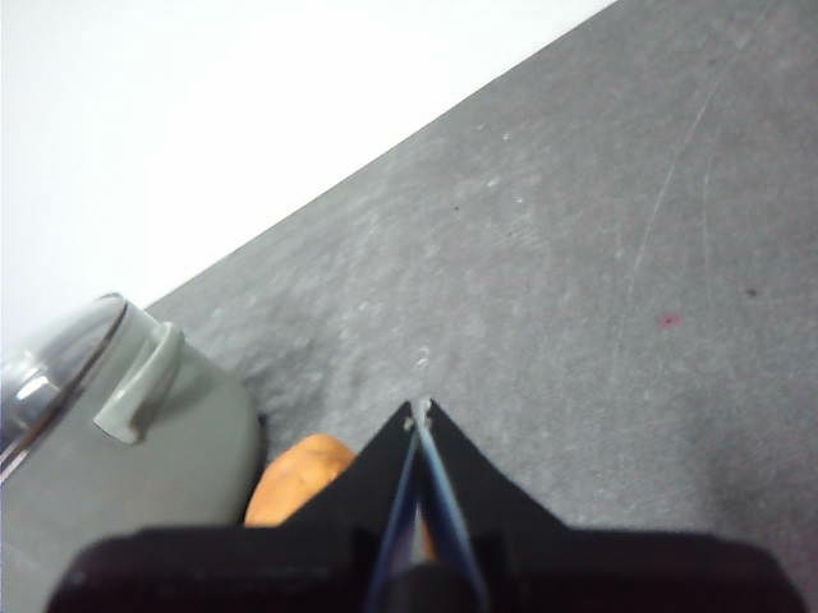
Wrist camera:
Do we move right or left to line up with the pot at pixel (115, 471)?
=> left
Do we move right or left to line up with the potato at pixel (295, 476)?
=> left
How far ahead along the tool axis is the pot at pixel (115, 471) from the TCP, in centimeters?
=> approx. 14 centimeters
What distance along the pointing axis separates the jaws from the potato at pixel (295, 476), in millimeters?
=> approx. 95 millimeters
